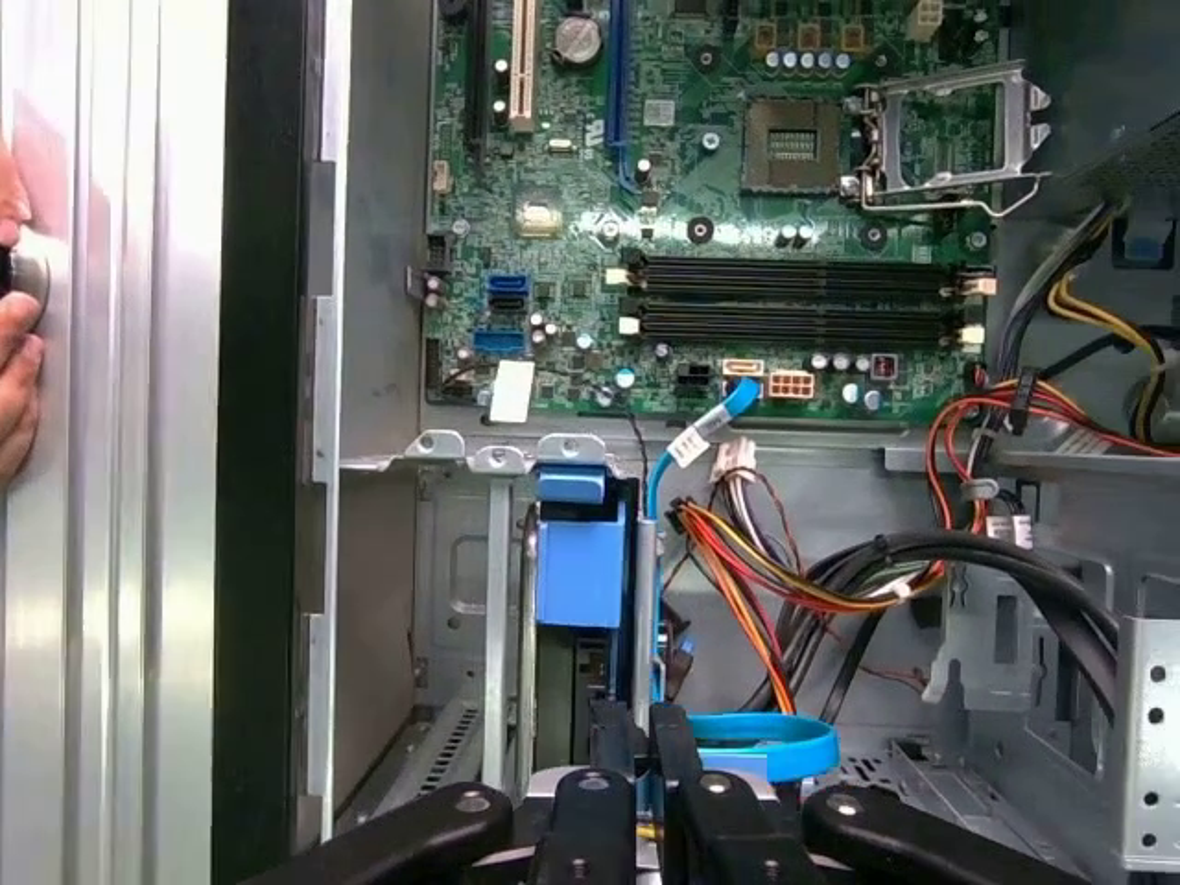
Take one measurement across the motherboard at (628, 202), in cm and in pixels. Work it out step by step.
Real size: about 24.4 cm
Edge pixels: (429, 196), (995, 215)
Size in pixels = sqrt((995 - 429)^2 + (215 - 196)^2) = 566 px
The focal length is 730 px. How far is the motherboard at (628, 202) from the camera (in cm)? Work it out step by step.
Depth = focal length * real size / size in pixels = 730 * 24.4 / 566 = 31.5 cm
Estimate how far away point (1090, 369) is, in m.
0.320
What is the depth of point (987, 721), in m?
0.303
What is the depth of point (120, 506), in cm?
35.1
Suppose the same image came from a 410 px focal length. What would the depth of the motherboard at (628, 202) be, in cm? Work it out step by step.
Depth = focal length * real size / size in pixels = 410 * 24.4 / 566 = 17.7 cm
